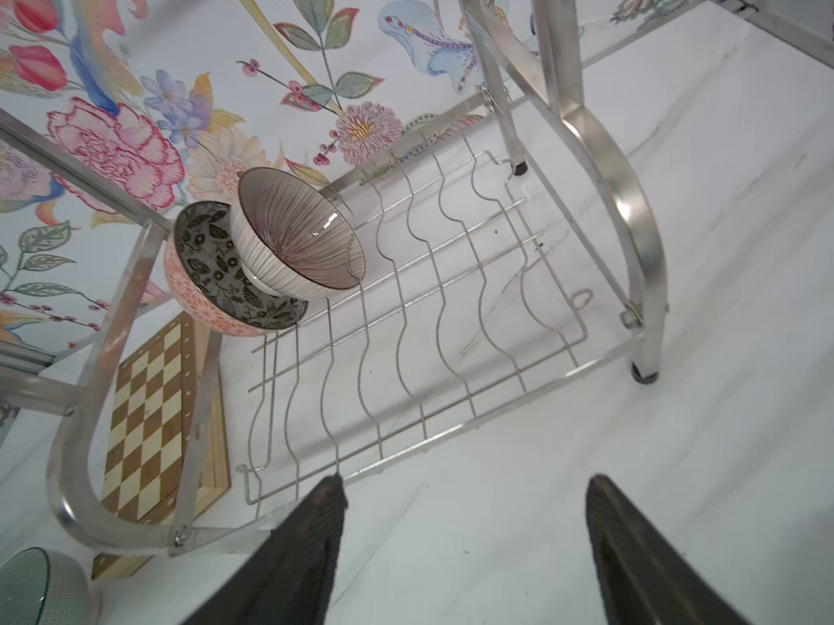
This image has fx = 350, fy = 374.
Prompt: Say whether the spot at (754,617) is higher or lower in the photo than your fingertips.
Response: lower

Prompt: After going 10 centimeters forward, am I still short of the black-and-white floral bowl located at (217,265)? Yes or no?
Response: yes

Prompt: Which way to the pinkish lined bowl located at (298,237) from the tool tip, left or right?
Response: left

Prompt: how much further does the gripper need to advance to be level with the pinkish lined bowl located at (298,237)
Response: approximately 25.4 centimeters

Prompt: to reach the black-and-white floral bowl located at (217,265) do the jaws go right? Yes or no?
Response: no

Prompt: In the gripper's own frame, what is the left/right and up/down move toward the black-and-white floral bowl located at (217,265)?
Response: 21.8 centimeters left / 3.3 centimeters down

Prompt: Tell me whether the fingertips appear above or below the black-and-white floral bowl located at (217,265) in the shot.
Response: below

